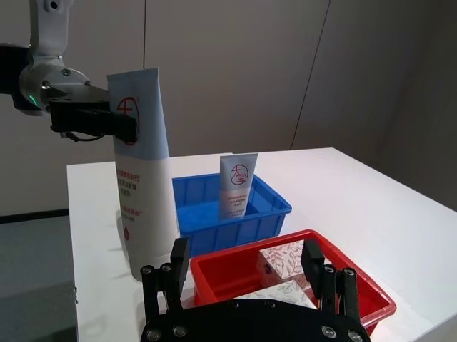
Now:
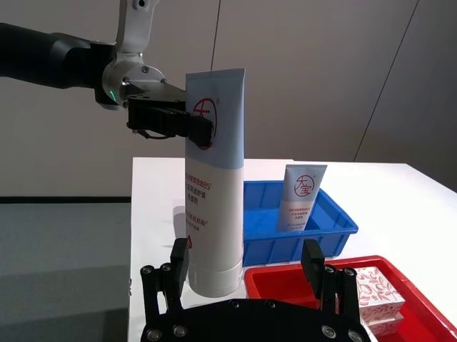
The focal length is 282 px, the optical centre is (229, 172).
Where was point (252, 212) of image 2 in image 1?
[196, 206]
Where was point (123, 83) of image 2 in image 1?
[44, 87]
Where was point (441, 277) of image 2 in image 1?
[364, 241]
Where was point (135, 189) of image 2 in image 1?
[71, 198]
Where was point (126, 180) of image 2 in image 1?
[62, 192]
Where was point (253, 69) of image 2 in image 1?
[186, 68]
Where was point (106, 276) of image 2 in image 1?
[49, 296]
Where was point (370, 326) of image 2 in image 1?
[306, 291]
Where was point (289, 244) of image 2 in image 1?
[232, 230]
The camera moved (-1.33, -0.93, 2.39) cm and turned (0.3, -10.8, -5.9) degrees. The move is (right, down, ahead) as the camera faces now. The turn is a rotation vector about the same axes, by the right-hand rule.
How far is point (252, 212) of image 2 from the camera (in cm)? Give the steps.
Same point in image 1: (196, 206)
Lens distortion: small
Without the rotation = (196, 206) rotated by (-0.3, 10.8, 5.9) degrees = (246, 206)
Parallax in x = 246 - 252 = -6 px, too small to triangulate
Depth: about 62.8 cm
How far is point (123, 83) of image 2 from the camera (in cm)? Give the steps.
Same point in image 1: (44, 87)
Lens distortion: small
Without the rotation = (44, 87) rotated by (-0.3, 10.8, 5.9) degrees = (121, 82)
Parallax in x = 121 - 123 = -2 px, too small to triangulate
Depth: about 29.7 cm
